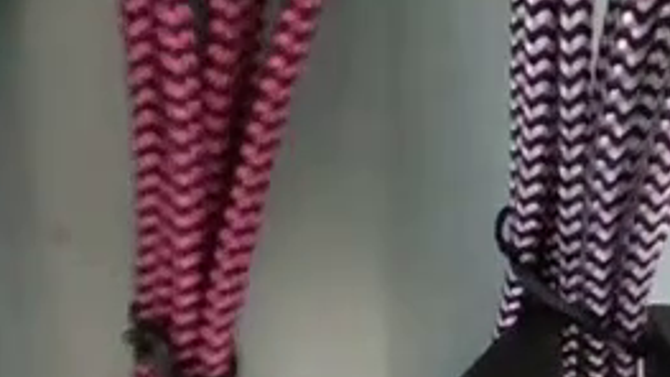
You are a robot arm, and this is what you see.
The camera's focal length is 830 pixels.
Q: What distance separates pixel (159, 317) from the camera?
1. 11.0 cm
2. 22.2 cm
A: 1. 11.0 cm
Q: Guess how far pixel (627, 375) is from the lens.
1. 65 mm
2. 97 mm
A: 2. 97 mm
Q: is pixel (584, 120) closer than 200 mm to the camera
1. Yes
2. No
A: 1. Yes
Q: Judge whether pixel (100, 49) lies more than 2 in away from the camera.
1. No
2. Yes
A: 2. Yes
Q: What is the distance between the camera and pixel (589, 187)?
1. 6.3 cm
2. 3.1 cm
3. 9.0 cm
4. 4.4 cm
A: 3. 9.0 cm
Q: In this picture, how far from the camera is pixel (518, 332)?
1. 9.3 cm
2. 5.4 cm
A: 1. 9.3 cm
